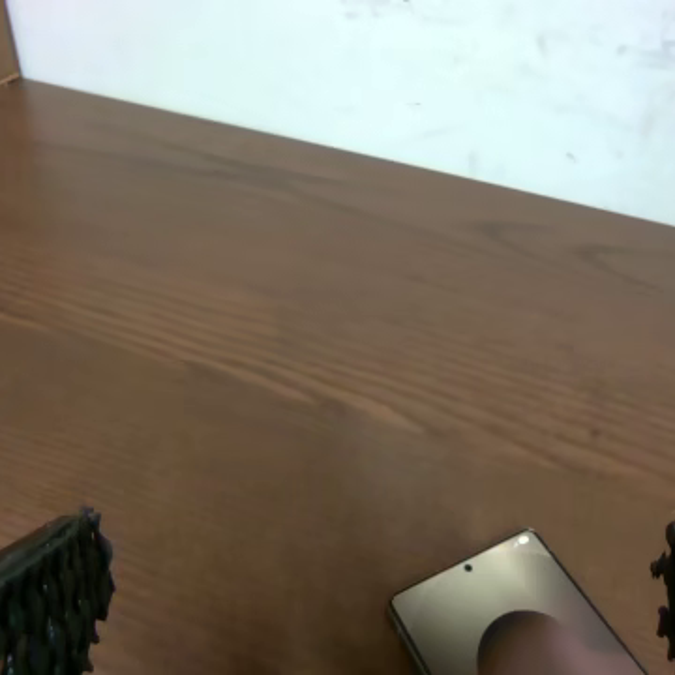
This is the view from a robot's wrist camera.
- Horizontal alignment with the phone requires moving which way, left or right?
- Right.
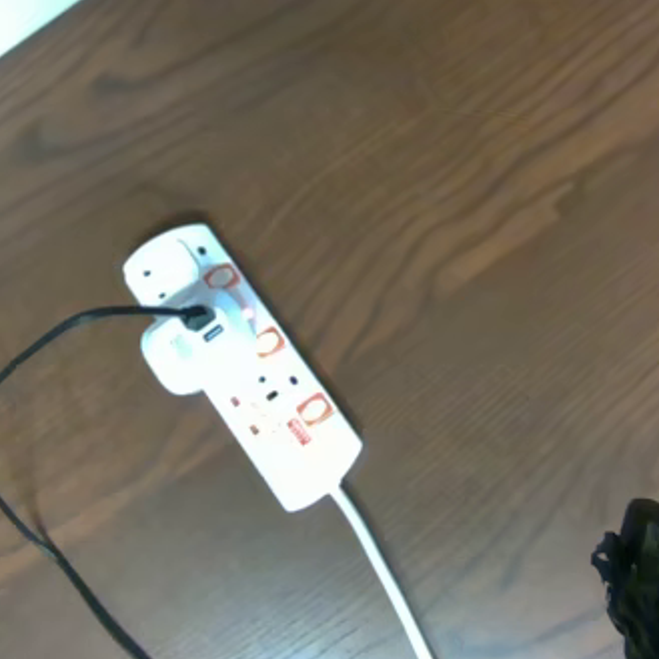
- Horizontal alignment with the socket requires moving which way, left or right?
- Left.
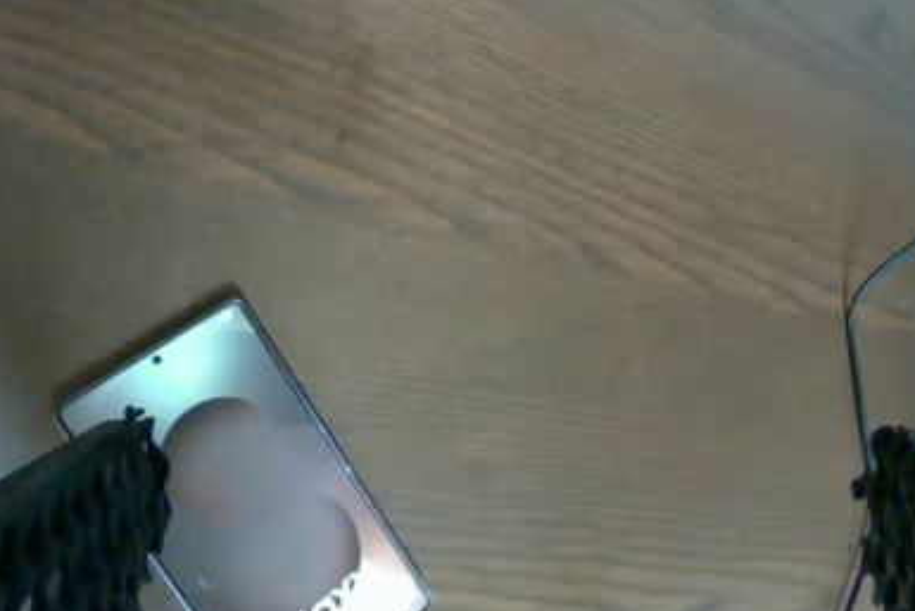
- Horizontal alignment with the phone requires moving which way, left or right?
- Left.
